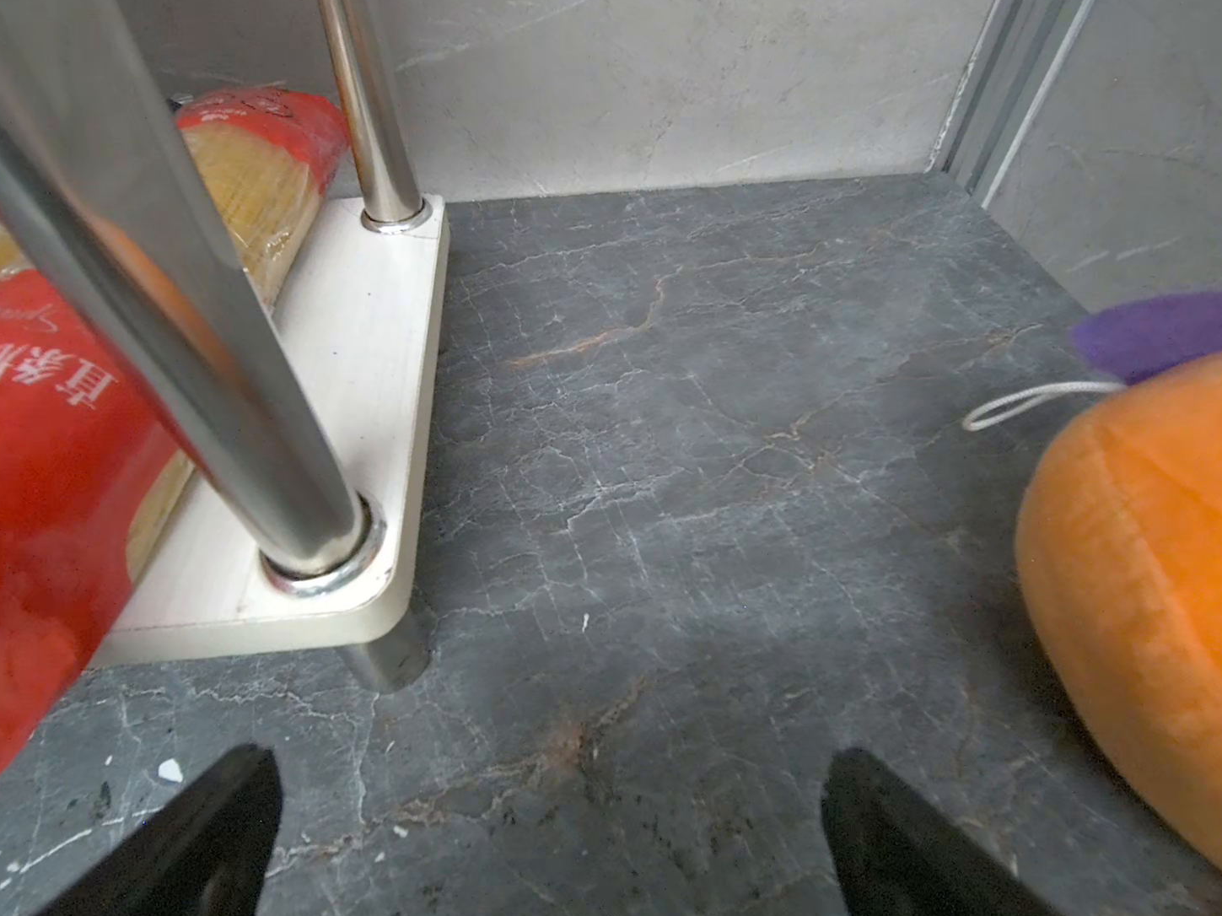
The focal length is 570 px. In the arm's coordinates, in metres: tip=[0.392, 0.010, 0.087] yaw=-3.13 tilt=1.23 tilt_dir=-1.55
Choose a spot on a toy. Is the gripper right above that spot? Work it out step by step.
Toy: at (1221, 597)
Spot straight below the gripper: (559, 867)
Offset right in the picture ≈ 0.127 m
Offset up in the picture ≈ 0.025 m
Picture right, in the arm's axes = (cos(yaw), sin(yaw)) = (cos(-3.13), sin(-3.13)) = (-1.000, -0.012)
Picture up, in the arm's axes = (-sin(yaw), cos(yaw)) = (0.012, -1.000)
Move = offset right × picture right + offset up × picture up = 0.127 × (-1.000, -0.012) + 0.025 × (0.012, -1.000) = (-0.127, -0.027) m
Goal = tip + move = (0.392, 0.010) + (-0.127, -0.027) = (0.265, -0.017) m
Length of the move = √((-0.127)² + (-0.027)²) = 0.130 m
Lined up (within 0.02 m)? 0.130 ≥ 0.02, so no
